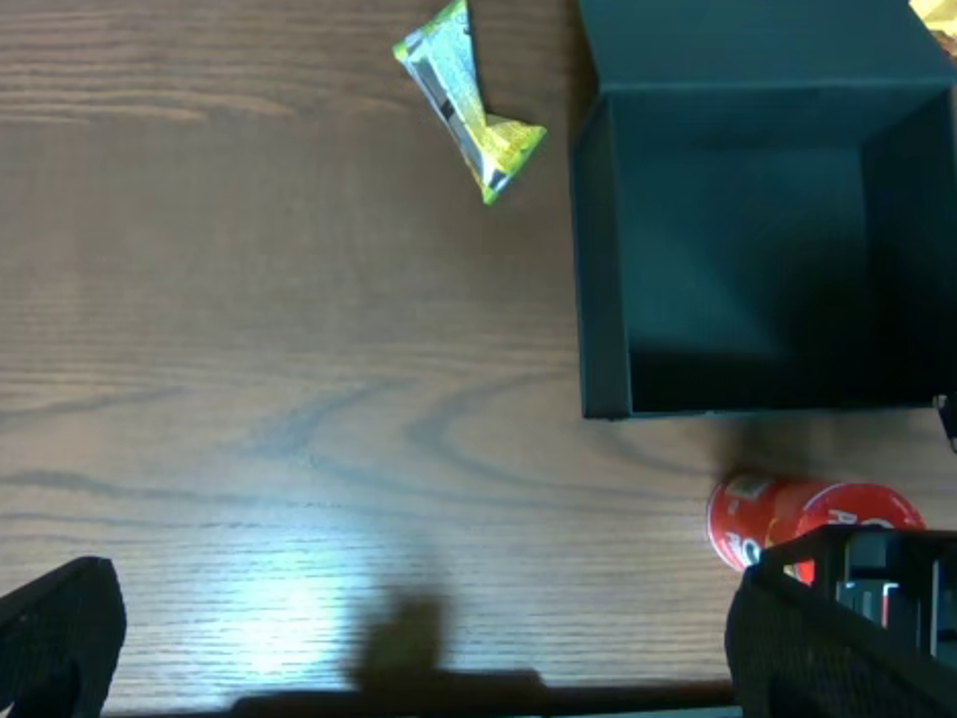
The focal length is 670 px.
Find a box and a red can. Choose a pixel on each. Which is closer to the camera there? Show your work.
Box: pixel (772, 247), depth ≈ 43.4 cm
Red can: pixel (768, 506), depth ≈ 35.4 cm
Depths: 35.4 < 43.4
Closer to the camera: red can
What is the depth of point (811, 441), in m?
0.426
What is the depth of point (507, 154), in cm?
40.7
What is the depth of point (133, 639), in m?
0.412
